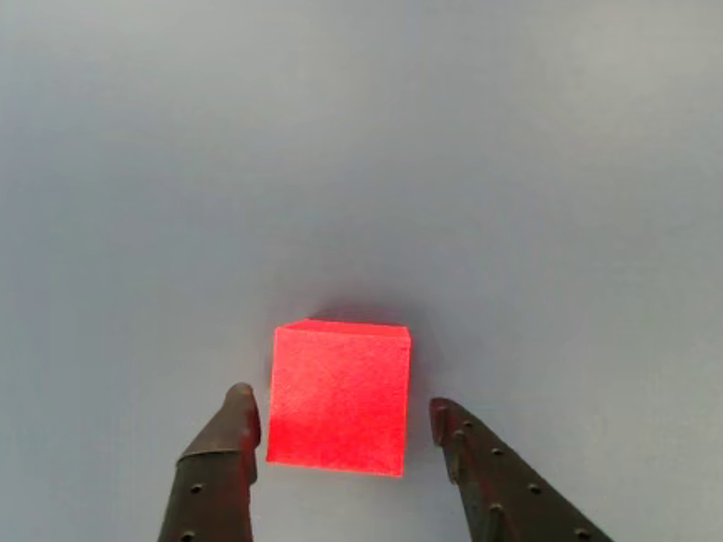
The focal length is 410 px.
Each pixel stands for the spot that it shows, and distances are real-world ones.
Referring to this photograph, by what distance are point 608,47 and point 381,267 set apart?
11.9 centimetres

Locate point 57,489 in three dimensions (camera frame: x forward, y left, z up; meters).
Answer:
(0.153, 0.116, -0.084)

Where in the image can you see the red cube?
(339,399)

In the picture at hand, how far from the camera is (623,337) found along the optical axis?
15.5 centimetres

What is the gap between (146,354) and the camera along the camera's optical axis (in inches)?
6.06

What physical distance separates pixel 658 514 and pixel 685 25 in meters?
0.18

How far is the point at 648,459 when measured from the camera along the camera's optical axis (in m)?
0.15

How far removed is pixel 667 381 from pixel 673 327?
20 mm

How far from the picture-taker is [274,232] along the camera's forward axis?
15.5 centimetres

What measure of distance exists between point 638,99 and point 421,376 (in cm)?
13.2

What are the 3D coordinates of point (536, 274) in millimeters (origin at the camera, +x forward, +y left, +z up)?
(156, -66, -2)

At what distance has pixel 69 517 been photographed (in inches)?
6.02

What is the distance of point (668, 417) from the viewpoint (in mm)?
155

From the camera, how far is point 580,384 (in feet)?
0.51

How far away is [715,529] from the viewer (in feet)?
0.50
